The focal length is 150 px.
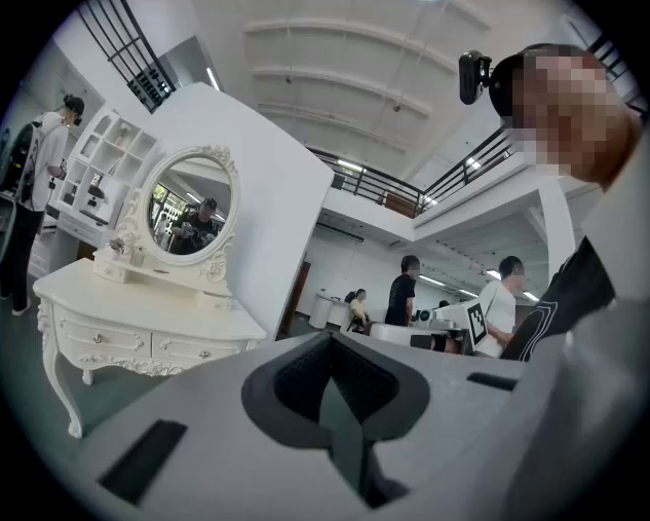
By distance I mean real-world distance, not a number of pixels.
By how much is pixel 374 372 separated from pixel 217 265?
0.990 meters

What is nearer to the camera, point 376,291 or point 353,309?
point 353,309

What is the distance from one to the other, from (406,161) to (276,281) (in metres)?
4.991

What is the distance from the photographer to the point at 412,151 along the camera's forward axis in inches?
137.04

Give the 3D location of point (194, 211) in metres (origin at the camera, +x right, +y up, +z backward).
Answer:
(-0.745, 0.279, -0.707)

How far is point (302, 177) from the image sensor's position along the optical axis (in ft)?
3.986

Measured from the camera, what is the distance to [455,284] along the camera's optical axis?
4681mm

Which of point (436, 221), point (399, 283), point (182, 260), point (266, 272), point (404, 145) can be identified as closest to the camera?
point (182, 260)

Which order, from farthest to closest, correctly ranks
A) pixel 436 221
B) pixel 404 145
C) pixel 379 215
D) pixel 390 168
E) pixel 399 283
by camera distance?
pixel 390 168
pixel 404 145
pixel 379 215
pixel 436 221
pixel 399 283

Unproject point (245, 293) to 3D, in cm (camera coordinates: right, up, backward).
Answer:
(-59.4, -24.9, -107.9)

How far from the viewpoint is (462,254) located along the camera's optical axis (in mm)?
3241

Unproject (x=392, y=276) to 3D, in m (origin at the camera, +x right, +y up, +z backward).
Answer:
(1.905, -0.467, -4.130)

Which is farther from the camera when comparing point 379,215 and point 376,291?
point 376,291

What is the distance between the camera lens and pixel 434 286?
4.816 metres

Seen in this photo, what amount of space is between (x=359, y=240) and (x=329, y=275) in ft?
3.892

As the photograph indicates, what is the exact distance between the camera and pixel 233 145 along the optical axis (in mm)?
1167

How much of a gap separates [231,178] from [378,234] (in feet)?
10.587

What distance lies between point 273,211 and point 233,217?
385mm

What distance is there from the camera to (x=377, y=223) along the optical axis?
115.78 inches

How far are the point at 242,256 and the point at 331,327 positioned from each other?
3.228m

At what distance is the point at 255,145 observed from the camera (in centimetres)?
119.4

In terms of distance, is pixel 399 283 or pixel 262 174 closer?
pixel 262 174

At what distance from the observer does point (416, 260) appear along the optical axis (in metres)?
1.785
